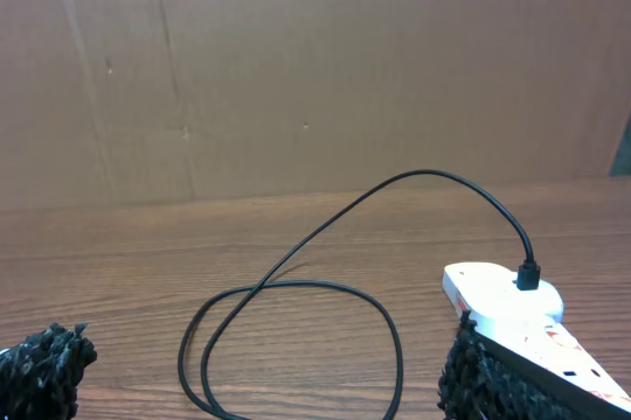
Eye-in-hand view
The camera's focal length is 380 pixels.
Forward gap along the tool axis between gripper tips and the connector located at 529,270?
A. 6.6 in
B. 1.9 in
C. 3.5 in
A
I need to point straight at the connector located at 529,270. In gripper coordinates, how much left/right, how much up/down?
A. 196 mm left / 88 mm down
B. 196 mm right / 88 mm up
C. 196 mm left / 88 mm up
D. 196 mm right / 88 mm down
D
